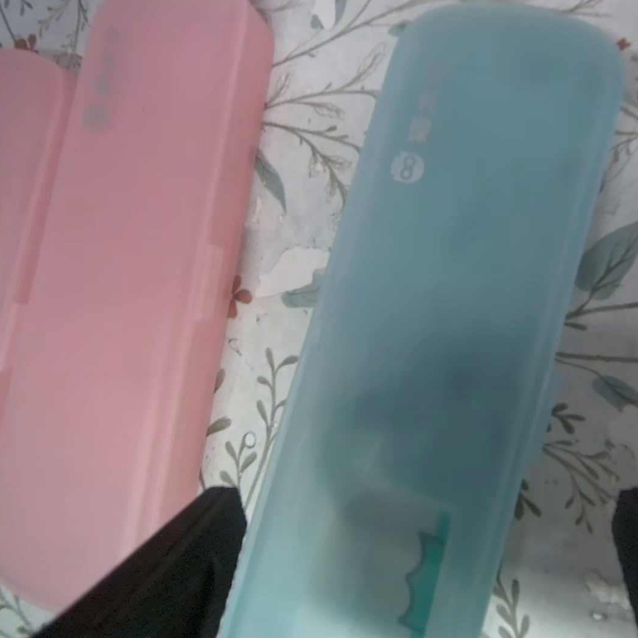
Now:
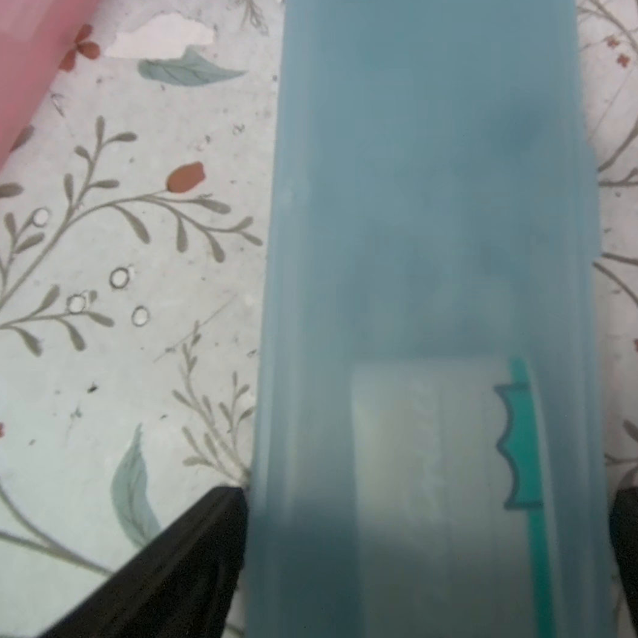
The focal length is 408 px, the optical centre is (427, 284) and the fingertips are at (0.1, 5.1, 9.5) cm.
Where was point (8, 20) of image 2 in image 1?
[198, 312]
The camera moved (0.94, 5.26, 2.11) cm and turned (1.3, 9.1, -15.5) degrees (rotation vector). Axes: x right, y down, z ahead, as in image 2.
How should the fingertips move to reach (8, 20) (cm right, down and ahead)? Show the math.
In image 1: (198, 312)
Lens distortion: small, but non-square pixels can throw off triangulation
Depth by eye ≈ 11.1 cm
Right of the camera ≈ -11.5 cm
Down from the camera ≈ -6.7 cm
Offset = (right, down, depth) - fingertips = (-11.5, -6.7, 11.1) - (0.1, 5.1, 9.5) = (-11.6, -11.8, 1.6) cm
Between the fingers? no
